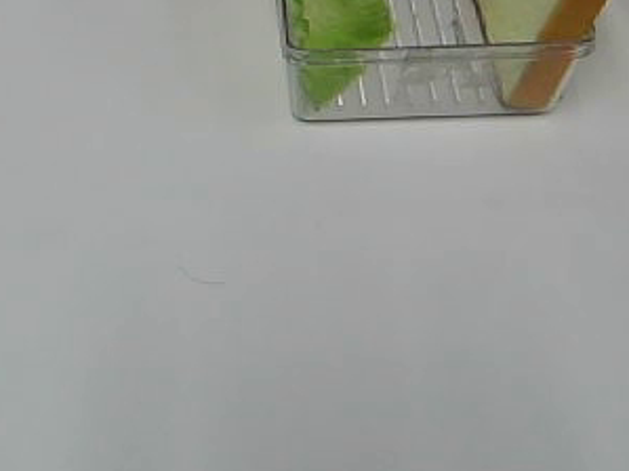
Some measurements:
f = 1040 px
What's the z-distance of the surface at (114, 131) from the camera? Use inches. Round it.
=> 18 in.
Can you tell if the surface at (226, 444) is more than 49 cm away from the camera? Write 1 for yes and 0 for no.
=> 0
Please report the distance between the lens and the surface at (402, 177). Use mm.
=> 458 mm.
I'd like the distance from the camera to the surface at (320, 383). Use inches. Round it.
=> 16 in.
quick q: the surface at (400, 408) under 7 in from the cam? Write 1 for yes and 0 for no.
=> 0
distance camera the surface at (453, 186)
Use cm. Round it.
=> 46 cm.
